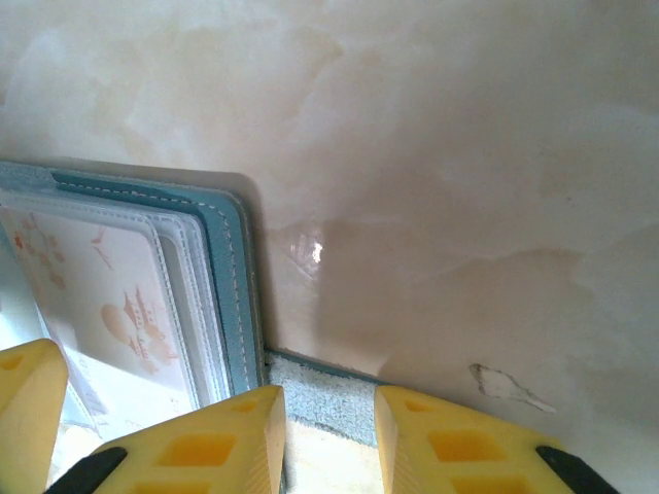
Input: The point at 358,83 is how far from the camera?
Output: roughly 6.5 centimetres
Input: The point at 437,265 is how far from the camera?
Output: roughly 7.3 centimetres
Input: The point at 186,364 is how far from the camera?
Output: roughly 10.2 centimetres
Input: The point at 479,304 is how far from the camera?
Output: roughly 7.3 centimetres
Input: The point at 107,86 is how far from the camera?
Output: roughly 8.6 centimetres
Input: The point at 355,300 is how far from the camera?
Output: roughly 8.4 centimetres
